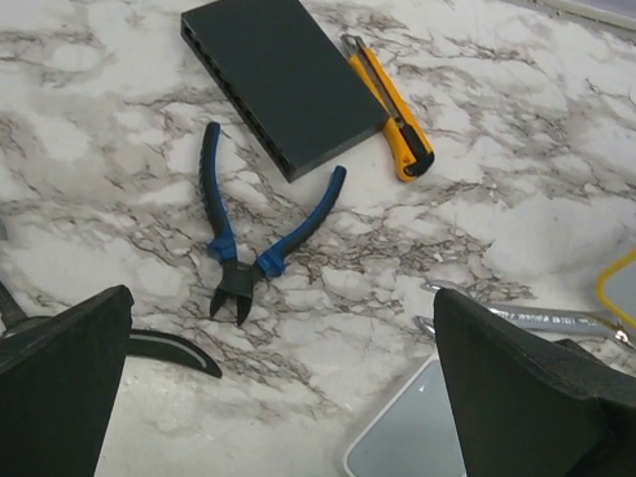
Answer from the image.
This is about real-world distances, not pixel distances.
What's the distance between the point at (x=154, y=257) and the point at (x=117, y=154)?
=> ~3.3 in
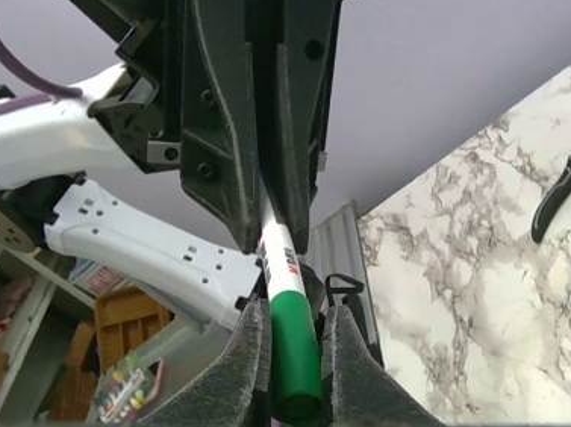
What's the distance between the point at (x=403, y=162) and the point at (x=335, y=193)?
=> ~4.2 in
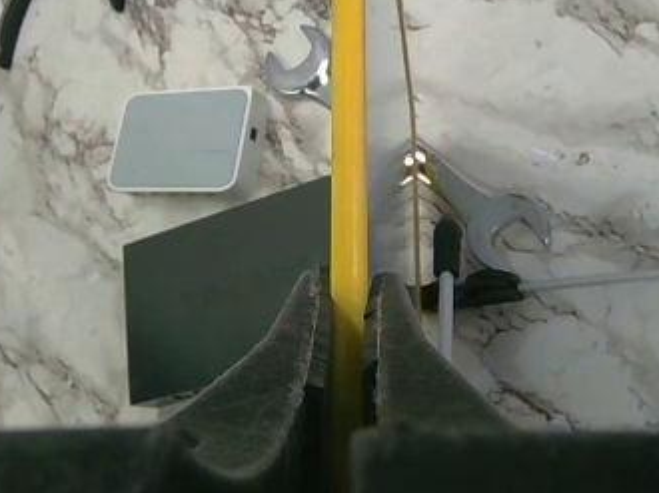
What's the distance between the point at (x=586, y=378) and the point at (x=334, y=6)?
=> ~11.3 in
